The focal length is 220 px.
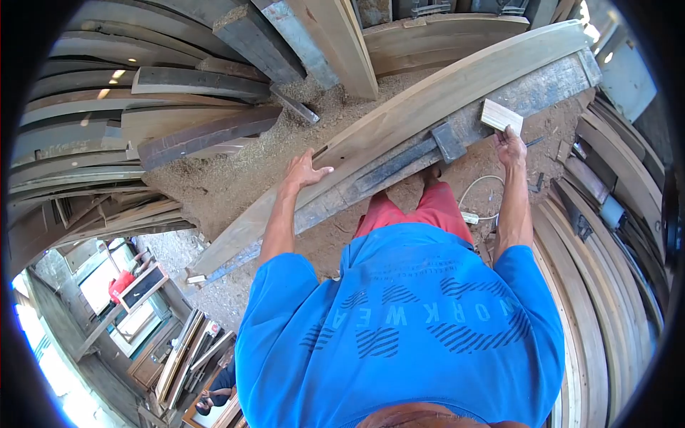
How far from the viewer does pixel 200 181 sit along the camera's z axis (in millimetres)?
1127

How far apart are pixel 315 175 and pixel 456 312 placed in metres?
0.465

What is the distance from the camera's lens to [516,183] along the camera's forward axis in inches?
15.21

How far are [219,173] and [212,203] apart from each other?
0.827 ft

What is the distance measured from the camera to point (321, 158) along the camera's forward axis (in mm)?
563

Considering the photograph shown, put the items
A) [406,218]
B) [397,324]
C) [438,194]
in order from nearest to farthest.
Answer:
1. [397,324]
2. [406,218]
3. [438,194]

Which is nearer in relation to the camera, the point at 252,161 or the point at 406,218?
the point at 406,218

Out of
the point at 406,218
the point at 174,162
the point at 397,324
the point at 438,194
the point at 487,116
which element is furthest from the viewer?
the point at 174,162

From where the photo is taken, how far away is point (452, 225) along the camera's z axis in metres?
0.572

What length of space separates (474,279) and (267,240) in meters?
0.412

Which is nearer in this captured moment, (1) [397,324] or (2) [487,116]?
(1) [397,324]

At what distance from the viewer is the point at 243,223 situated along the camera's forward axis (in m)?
0.745

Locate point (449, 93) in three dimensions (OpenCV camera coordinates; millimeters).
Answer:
(262, -306, 433)

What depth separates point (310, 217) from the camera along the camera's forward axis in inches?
29.76

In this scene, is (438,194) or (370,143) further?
(438,194)

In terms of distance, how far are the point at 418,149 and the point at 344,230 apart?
1010mm

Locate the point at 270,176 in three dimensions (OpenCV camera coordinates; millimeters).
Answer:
(-395, -223, 1146)

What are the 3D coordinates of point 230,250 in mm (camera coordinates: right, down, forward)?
(-503, 149, 888)

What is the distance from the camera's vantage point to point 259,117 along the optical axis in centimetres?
95.3

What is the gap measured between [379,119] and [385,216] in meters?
0.324

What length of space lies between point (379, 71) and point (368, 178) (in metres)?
0.582

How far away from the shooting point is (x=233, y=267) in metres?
0.992

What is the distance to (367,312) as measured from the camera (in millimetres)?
260
